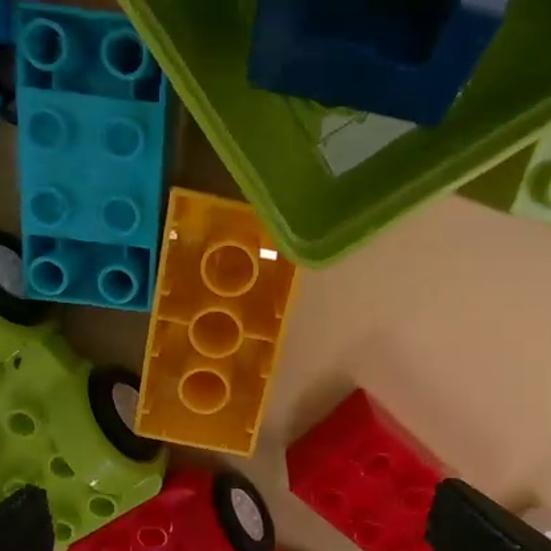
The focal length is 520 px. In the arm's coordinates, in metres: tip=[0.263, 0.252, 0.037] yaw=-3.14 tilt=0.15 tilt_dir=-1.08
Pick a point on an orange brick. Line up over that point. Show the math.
Orange brick: pixel (215, 323)
Going straight down, the gripper lands at: (252, 405)
Error right in the image ≈ -0.010 m
Error up in the image ≈ 0.021 m
Image right, in the arm's axes = (cos(yaw), sin(yaw)) = (cos(-3.14), sin(-3.14)) = (-1.000, -0.002)
Image up, in the arm's axes = (-sin(yaw), cos(yaw)) = (0.002, -1.000)
Move = error right × image right + error up × image up = -0.010 × (-1.000, -0.002) + 0.021 × (0.002, -1.000) = (0.010, -0.021) m
Goal = tip + move = (0.263, 0.252) + (0.010, -0.021) = (0.273, 0.231) m
Distance to move = √(0.010² + (-0.021)²) = 0.023 m
Lined up before the move (within 0.02 m)? 0.023 ≥ 0.02, so no
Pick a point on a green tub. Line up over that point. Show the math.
Green tub: pixel (320, 226)
Going straight down, the gripper lands at: (252, 405)
Error right in the image ≈ 0.014 m
Error up in the image ≈ 0.049 m
Image right, in the arm's axes = (cos(yaw), sin(yaw)) = (cos(-3.14), sin(-3.14)) = (-1.000, -0.002)
Image up, in the arm's axes = (-sin(yaw), cos(yaw)) = (0.002, -1.000)
Move = error right × image right + error up × image up = 0.014 × (-1.000, -0.002) + 0.049 × (0.002, -1.000) = (-0.014, -0.049) m
Goal = tip + move = (0.263, 0.252) + (-0.014, -0.049) = (0.249, 0.203) m
Distance to move = √((-0.014)² + (-0.049)²) = 0.051 m
Lined up before the move (within 0.02 m)? 0.051 ≥ 0.02, so no
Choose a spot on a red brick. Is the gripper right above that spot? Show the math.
Red brick: pixel (368, 489)
Going straight down, the gripper lands at: (252, 405)
Error right in the image ≈ 0.033 m
Error up in the image ≈ -0.030 m
Image right, in the arm's axes = (cos(yaw), sin(yaw)) = (cos(-3.14), sin(-3.14)) = (-1.000, -0.002)
Image up, in the arm's axes = (-sin(yaw), cos(yaw)) = (0.002, -1.000)
Move = error right × image right + error up × image up = 0.033 × (-1.000, -0.002) + (-0.030) × (0.002, -1.000) = (-0.033, 0.030) m
Goal = tip + move = (0.263, 0.252) + (-0.033, 0.030) = (0.230, 0.282) m
Distance to move = √((-0.033)² + 0.030²) = 0.045 m
Lined up (within 0.02 m)? 0.045 ≥ 0.02, so no
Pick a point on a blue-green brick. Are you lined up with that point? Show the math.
Blue-green brick: pixel (90, 159)
Going straight down, the gripper lands at: (252, 405)
Error right in the image ≈ -0.036 m
Error up in the image ≈ 0.061 m
Image right, in the arm's axes = (cos(yaw), sin(yaw)) = (cos(-3.14), sin(-3.14)) = (-1.000, -0.002)
Image up, in the arm's axes = (-sin(yaw), cos(yaw)) = (0.002, -1.000)
Move = error right × image right + error up × image up = -0.036 × (-1.000, -0.002) + 0.061 × (0.002, -1.000) = (0.036, -0.061) m
Goal = tip + move = (0.263, 0.252) + (0.036, -0.061) = (0.299, 0.191) m
Distance to move = √(0.036² + (-0.061)²) = 0.071 m
Lined up (within 0.02 m)? 0.071 ≥ 0.02, so no
